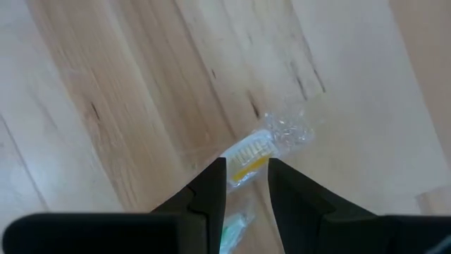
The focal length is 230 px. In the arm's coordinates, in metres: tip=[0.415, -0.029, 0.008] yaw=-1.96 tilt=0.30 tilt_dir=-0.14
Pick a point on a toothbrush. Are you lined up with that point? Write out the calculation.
Toothbrush: at (255, 149)
Spot straight below the gripper: (247, 160)
Error right in the image ~ 0.004 m
Error up in the image ~ 0.006 m
Image right, in the arm's axes = (cos(yaw), sin(yaw)) = (cos(-1.96), sin(-1.96)) = (-0.379, -0.925)
Image up, in the arm's axes = (-sin(yaw), cos(yaw)) = (0.925, -0.379)
Move = error right * image right + error up * image up = 0.004 * (-0.379, -0.925) + 0.006 * (0.925, -0.379) = (0.004, -0.006) m
New position = tip + move = (0.415, -0.029) + (0.004, -0.006) = (0.419, -0.035) m
Length of the move = sqrt(0.004**2 + (-0.006)**2) = 0.007 m
Lined up (within 0.02 m)? 0.007 < 0.02, so yes
